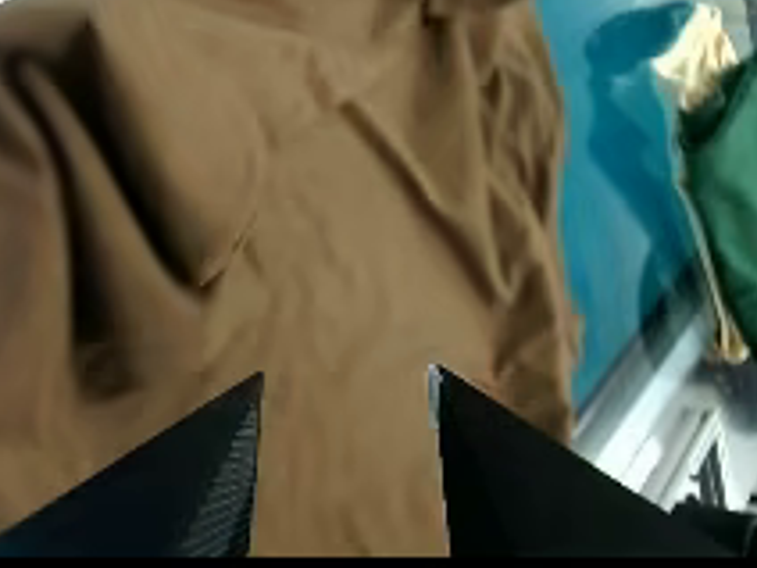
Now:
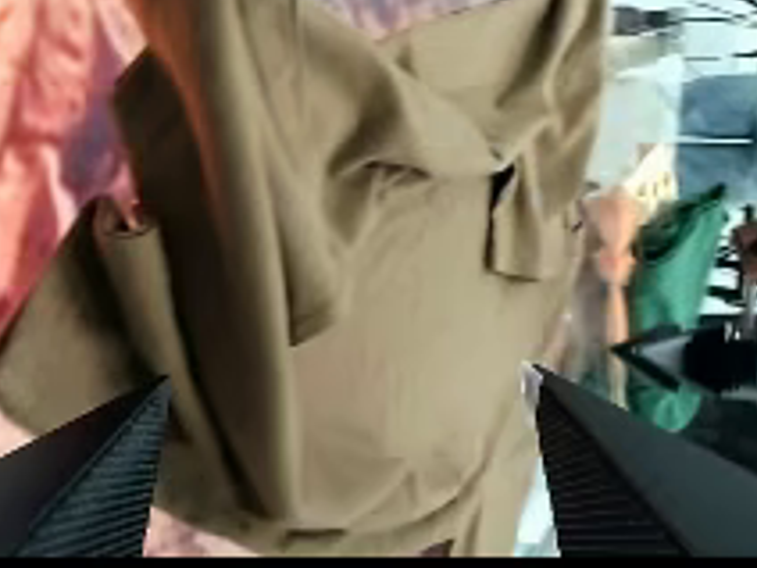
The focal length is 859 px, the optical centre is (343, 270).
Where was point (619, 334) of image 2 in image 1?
[695, 234]
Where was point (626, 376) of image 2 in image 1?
[719, 280]
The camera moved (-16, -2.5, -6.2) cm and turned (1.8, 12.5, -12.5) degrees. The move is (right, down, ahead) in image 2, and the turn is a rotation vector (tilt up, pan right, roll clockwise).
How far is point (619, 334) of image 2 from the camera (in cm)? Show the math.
In image 1: (695, 234)
Lens distortion: small
Corrected for the turn = (695, 234) rotated by (-1.8, -12.5, 12.5) degrees = (489, 315)
Disparity in x = 489 - 619 = -130 px
Pixels from centre = 489 - 343 = 146 px
Depth = (focal length * move right - pixels from centre * move ahead) / disparity = (859 * (-16) - 146 * (-6.2)) / (-130) = (-13744 - (-905.2)) / (-130) = -12838.8 / (-130) = 98.8 cm
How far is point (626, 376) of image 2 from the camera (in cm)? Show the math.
In image 1: (719, 280)
Lens distortion: small
Corrected for the turn = (719, 280) rotated by (-1.8, -12.5, 12.5) degrees = (501, 362)
Disparity in x = 501 - 626 = -125 px
Pixels from centre = 501 - 343 = 158 px
Depth = (focal length * move right - pixels from centre * move ahead) / disparity = (859 * (-16) - 158 * (-6.2)) / (-125) = (-13744 - (-979.6)) / (-125) = -12764.4 / (-125) = 102.1 cm
